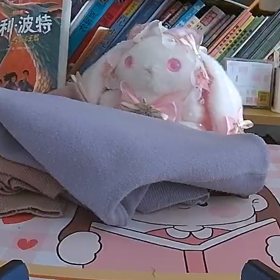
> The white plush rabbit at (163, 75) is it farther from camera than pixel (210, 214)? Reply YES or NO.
YES.
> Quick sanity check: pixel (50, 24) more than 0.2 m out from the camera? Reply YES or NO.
YES.
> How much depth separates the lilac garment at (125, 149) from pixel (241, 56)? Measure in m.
Roughly 0.312 m.
